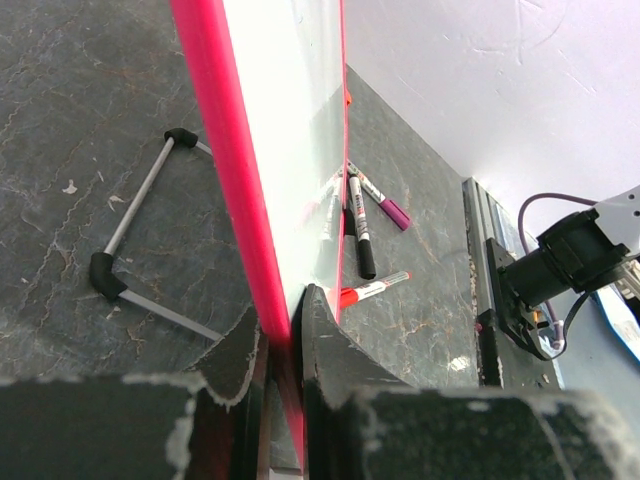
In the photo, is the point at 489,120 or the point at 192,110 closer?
the point at 192,110

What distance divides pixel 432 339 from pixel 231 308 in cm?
21.4

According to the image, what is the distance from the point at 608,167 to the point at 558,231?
0.361 m

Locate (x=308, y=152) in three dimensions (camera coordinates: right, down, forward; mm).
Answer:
(-4, -28, 137)

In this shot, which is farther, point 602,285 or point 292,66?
point 602,285

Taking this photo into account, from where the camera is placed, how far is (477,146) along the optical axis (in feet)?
2.660

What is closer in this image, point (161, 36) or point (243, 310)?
point (243, 310)

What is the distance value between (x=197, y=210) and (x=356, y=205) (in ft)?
0.622

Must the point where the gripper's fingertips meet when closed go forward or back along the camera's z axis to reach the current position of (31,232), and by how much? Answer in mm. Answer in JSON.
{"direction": "forward", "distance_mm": 53}

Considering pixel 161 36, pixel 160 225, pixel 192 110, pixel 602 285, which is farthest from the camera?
pixel 602 285

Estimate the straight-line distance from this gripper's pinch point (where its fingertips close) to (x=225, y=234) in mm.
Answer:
156

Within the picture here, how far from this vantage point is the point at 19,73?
0.823 feet

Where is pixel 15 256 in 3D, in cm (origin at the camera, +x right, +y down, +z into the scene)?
(-14.1, 0.8, 19.0)

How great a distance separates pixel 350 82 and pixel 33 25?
484 mm

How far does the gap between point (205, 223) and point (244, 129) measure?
229 mm

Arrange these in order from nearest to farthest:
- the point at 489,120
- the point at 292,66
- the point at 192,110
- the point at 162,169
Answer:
the point at 292,66
the point at 162,169
the point at 192,110
the point at 489,120

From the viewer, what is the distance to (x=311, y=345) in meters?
0.093

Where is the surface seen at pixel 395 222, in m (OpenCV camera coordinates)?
(0.083, -0.019, 0.491)

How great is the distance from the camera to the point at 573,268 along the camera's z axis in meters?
0.516

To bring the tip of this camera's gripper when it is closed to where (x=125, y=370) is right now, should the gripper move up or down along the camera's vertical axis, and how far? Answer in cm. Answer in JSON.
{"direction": "down", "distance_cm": 4.2}

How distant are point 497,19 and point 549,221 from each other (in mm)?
390

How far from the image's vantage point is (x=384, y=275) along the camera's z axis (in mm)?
408

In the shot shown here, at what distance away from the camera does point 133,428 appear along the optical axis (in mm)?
31

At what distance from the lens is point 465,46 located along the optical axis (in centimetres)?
72.3

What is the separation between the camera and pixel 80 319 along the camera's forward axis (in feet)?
0.639

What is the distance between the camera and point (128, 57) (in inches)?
13.17

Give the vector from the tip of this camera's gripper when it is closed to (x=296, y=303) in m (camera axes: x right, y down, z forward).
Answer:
(0.005, -0.002, -0.031)
